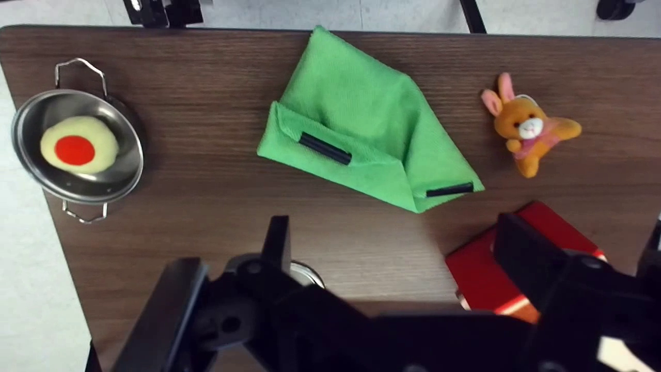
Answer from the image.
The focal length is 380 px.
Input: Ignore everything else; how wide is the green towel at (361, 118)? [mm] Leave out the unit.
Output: 105
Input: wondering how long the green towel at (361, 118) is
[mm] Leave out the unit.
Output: 188
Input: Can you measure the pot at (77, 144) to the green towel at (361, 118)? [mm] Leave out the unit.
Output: 243
